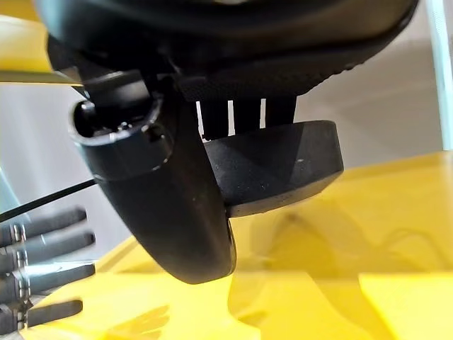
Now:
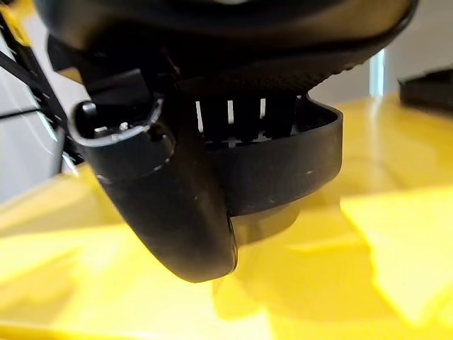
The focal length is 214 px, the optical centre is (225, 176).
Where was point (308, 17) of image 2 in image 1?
on the gripper
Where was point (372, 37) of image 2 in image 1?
on the gripper
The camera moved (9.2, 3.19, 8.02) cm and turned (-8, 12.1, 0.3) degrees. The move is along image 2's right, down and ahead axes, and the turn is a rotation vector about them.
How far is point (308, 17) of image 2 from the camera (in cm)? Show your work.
In image 1: it moves with the camera, so can't triangulate
Depth by eye ≈ 4.5 cm
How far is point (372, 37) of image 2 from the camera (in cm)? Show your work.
In image 1: it moves with the camera, so can't triangulate
Depth by eye ≈ 5.1 cm
